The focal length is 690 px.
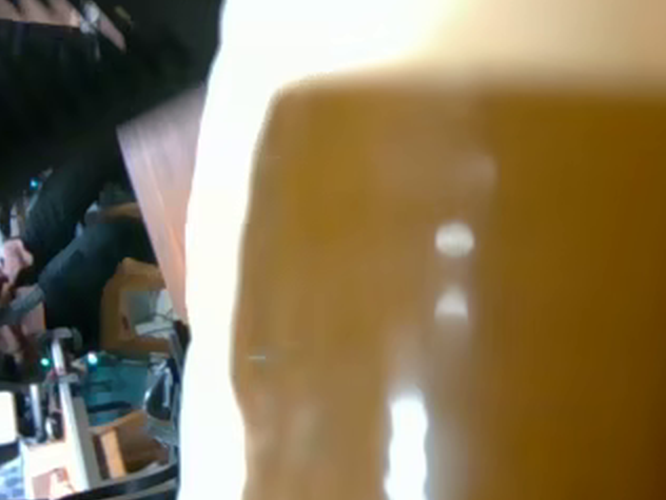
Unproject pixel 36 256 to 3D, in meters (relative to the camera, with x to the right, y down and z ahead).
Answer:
(-0.810, 0.020, 2.092)

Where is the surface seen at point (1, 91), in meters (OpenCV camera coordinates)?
(-0.053, -0.026, 0.123)

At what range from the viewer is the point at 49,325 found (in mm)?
1982

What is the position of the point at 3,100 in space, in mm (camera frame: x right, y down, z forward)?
(-53, -24, 124)

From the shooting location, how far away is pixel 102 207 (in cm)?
205.8

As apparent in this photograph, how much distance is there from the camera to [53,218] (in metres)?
2.11

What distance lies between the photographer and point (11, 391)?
6.254 ft

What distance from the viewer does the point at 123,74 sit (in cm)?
12.9

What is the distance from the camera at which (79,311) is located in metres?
1.99

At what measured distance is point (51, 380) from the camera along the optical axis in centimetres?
191.0

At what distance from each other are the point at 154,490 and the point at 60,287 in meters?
1.68

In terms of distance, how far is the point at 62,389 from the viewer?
1.85m

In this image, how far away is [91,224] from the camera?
200.3 centimetres
